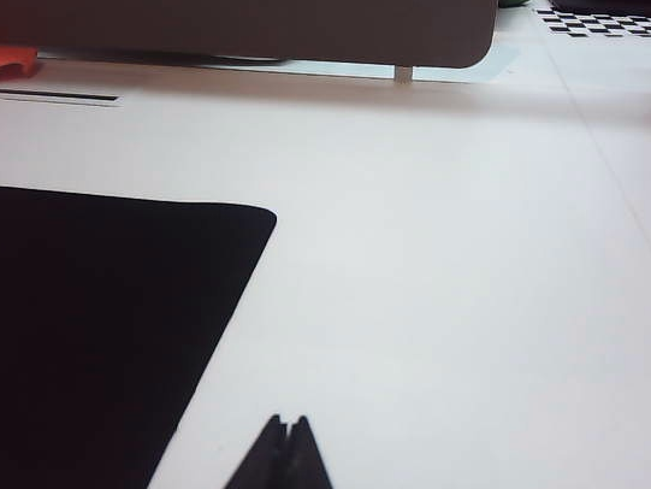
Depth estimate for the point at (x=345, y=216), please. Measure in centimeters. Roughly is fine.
about 42 cm
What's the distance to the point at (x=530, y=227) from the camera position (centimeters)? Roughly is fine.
about 41 cm
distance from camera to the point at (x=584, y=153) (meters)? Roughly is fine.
about 0.51 m
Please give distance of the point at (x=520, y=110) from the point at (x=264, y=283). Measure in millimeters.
about 401 mm
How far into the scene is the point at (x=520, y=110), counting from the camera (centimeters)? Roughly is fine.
about 61 cm
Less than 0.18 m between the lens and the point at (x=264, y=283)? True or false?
false
